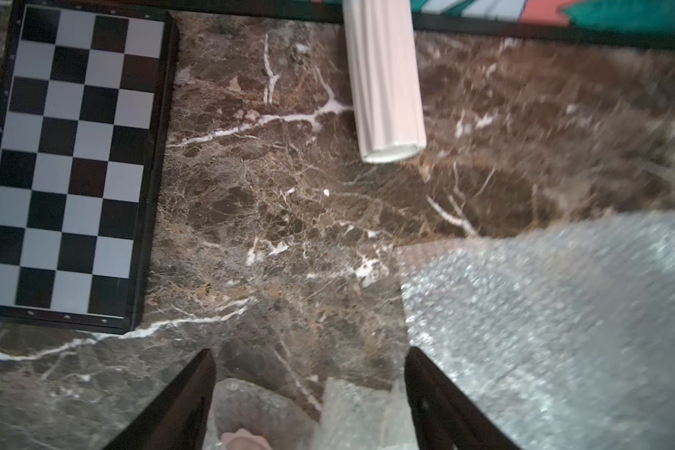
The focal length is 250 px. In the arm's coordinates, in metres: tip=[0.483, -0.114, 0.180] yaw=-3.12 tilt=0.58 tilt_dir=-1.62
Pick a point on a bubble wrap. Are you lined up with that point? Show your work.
Bubble wrap: pixel (541, 316)
Where the gripper would land: (302, 291)
Gap right in the picture ≈ 0.242 m
Gap up in the picture ≈ -0.026 m
Picture right, in the arm's axes = (cos(yaw), sin(yaw)) = (cos(-3.12), sin(-3.12)) = (-1.000, -0.022)
Picture up, in the arm's axes = (-sin(yaw), cos(yaw)) = (0.022, -1.000)
Move = gap right · picture right + gap up · picture up = 0.242 · (-1.000, -0.022) + (-0.026) · (0.022, -1.000) = (-0.243, 0.021) m
New position = tip + move = (0.483, -0.114) + (-0.243, 0.021) = (0.240, -0.093) m
Distance to move = √((-0.243)² + 0.021²) = 0.244 m
Lined up (within 0.02 m)? 0.244 ≥ 0.02, so no
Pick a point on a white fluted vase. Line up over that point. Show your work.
White fluted vase: pixel (378, 21)
Where the gripper would land: (302, 291)
Gap right in the picture ≈ 0.067 m
Gap up in the picture ≈ 0.226 m
Picture right, in the arm's axes = (cos(yaw), sin(yaw)) = (cos(-3.12), sin(-3.12)) = (-1.000, -0.022)
Picture up, in the arm's axes = (-sin(yaw), cos(yaw)) = (0.022, -1.000)
Move = gap right · picture right + gap up · picture up = 0.067 · (-1.000, -0.022) + 0.226 · (0.022, -1.000) = (-0.062, -0.227) m
New position = tip + move = (0.483, -0.114) + (-0.062, -0.227) = (0.421, -0.341) m
Distance to move = √((-0.062)² + (-0.227)²) = 0.235 m
Lined up already (within 0.02 m)? 0.235 ≥ 0.02, so no
